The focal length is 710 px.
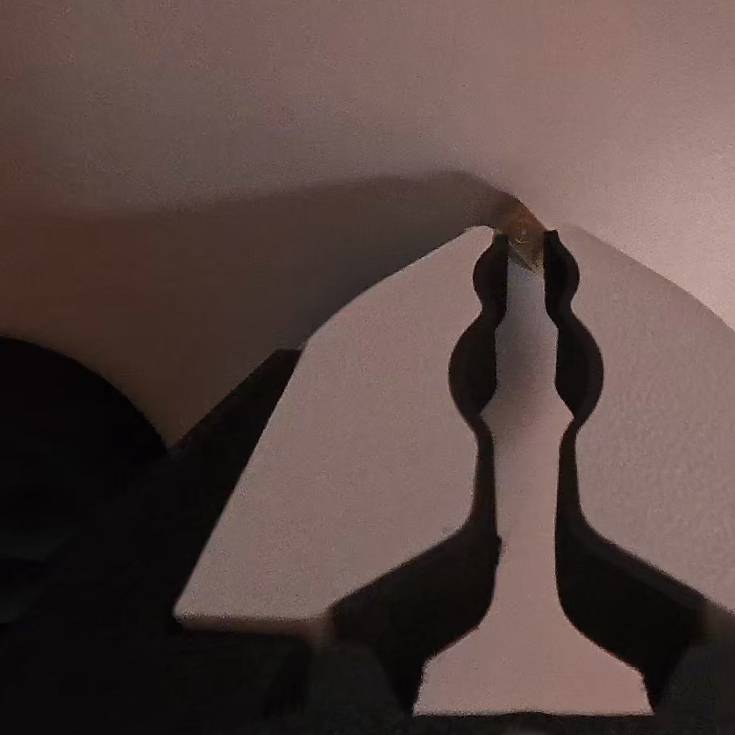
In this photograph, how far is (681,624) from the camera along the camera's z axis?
0.064 m

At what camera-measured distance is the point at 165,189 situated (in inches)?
6.05

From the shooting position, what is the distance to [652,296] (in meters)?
0.098

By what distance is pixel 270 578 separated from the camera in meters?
0.074

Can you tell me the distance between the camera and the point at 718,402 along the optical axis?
0.080 m

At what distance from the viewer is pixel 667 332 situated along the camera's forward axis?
0.300 ft
